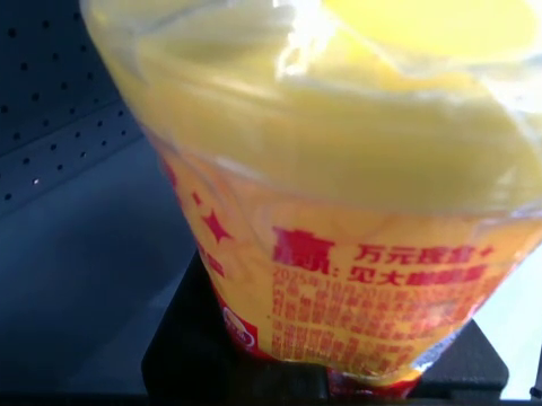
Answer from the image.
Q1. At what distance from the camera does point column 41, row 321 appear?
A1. Along the camera's viewing axis, point column 41, row 321 is 26 cm out.

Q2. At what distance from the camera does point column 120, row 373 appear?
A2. Along the camera's viewing axis, point column 120, row 373 is 25 cm out.

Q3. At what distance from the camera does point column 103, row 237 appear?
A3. Along the camera's viewing axis, point column 103, row 237 is 32 cm out.

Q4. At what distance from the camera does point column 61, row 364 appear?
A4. Along the camera's viewing axis, point column 61, row 364 is 24 cm out.

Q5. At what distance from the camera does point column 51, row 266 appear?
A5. Along the camera's viewing axis, point column 51, row 266 is 29 cm out.

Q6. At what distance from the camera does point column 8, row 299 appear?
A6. Along the camera's viewing axis, point column 8, row 299 is 27 cm out.

